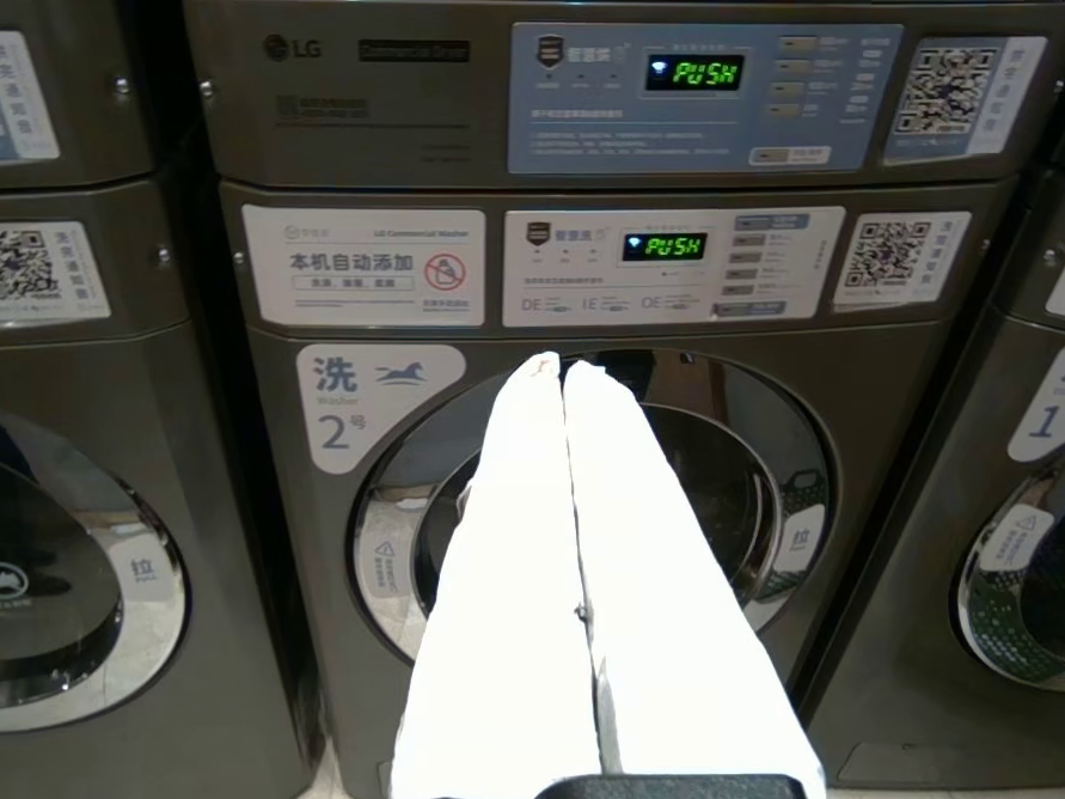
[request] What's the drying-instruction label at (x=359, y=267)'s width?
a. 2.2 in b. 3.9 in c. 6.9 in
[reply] b
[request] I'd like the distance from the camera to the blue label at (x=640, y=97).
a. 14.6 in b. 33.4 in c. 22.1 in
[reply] c
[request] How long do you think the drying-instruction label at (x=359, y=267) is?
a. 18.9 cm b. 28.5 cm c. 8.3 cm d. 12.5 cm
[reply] a
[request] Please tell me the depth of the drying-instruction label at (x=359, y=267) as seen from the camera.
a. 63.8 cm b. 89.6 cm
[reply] a
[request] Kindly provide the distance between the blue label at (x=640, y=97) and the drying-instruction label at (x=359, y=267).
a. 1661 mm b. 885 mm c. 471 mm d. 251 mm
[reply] d
